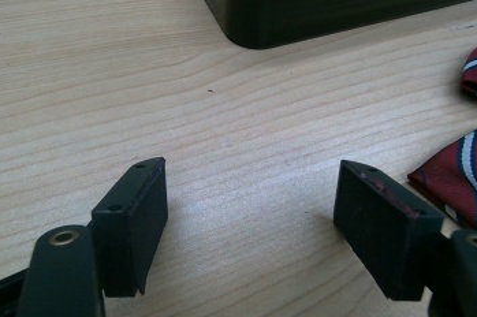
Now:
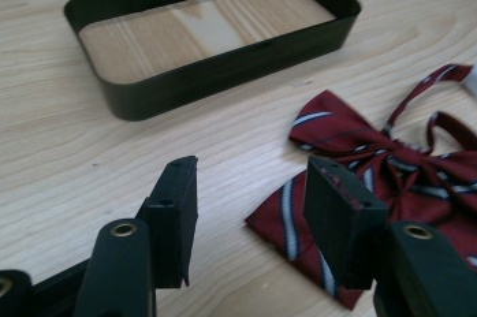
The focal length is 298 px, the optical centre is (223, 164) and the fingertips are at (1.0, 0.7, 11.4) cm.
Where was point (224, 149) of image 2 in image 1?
[368, 91]
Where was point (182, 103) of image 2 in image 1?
[310, 35]
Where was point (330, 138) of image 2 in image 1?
out of view
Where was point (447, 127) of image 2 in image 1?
out of view
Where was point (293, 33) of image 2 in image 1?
out of view
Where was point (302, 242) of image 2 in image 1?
out of view
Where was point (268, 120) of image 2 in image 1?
[421, 65]
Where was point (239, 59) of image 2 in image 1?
out of view
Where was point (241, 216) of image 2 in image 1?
[400, 171]
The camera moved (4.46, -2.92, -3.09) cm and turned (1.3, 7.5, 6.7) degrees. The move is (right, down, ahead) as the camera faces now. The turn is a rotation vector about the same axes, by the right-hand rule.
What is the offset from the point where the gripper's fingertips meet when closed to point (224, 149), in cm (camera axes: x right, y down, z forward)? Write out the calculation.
In image 1: (368, 91)
Lens distortion: small
With the camera's turn undone = (368, 91) rotated by (-1.3, -7.5, -6.7) degrees = (313, 88)
Parallax in x = 313 - 224 = 89 px
Pixels from centre = 313 - 223 = 90 px
Depth = (focal length * move right - pixels from centre * move ahead) / parallax = (298 * 4.46 - 90 * (-3.09)) / 89 = (1329.08 - (-278.1)) / 89 = 1607.18 / 89 = 18.1 cm
Right of the camera = (x - centre x) * depth / focal length = (224 - 223) * 18.1 / 298 = 0.1 cm
Down from the camera = (y - centre y) * depth / focal length = (149 - 164) * 18.1 / 298 = -0.9 cm
From the fingertips = (right, down, depth) - fingertips = (0.1, -0.9, 18.1) - (1.0, 0.7, 11.4) = (-0.9, -1.6, 6.7) cm
Would closing now pinch that exact spot? no
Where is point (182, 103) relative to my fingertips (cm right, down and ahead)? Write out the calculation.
In image 1: (310, 35)
Lens distortion: small
With the camera's turn undone = (310, 35) rotated by (-1.3, -7.5, -6.7) degrees = (254, 39)
Parallax in x = 254 - 182 = 72 px
Pixels from centre = 254 - 223 = 31 px
Depth = (focal length * move right - pixels from centre * move ahead) / parallax = (298 * 4.46 - 31 * (-3.09)) / 72 = (1329.08 - (-95.79)) / 72 = 1424.87 / 72 = 19.8 cm
Right of the camera = (x - centre x) * depth / focal length = (182 - 223) * 19.8 / 298 = -2.7 cm
Down from the camera = (y - centre y) * depth / focal length = (103 - 164) * 19.8 / 298 = -4.1 cm
From the fingertips = (right, down, depth) - fingertips = (-2.7, -4.1, 19.8) - (1.0, 0.7, 11.4) = (-3.7, -4.8, 8.4) cm
Would closing now pinch that exact spot? no
